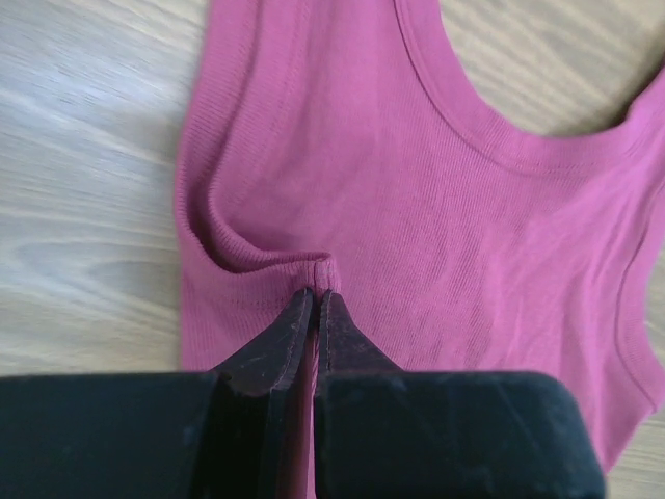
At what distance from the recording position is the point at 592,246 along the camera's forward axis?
0.754 ft

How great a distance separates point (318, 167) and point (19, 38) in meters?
0.109

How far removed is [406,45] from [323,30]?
0.122 ft

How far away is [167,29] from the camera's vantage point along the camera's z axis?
14.4 centimetres

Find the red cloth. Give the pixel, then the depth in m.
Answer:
[416,208], 0.193 m

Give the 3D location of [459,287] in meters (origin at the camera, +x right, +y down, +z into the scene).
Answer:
(0.064, 0.016, 0.209)

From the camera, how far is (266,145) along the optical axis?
160 millimetres

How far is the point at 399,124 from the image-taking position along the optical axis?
0.593 feet

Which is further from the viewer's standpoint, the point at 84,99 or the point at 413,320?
the point at 413,320

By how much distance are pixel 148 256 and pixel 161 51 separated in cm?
7.6

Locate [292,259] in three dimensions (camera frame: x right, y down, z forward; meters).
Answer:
(-0.017, 0.002, 0.161)

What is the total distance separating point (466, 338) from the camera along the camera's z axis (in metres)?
0.218

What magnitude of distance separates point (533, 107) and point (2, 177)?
226 mm

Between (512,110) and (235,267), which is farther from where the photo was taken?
(512,110)

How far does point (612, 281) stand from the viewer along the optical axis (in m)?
0.243

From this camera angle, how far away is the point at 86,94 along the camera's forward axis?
0.463ft

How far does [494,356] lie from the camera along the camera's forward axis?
0.227 metres

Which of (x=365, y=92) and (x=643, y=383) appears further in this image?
(x=643, y=383)
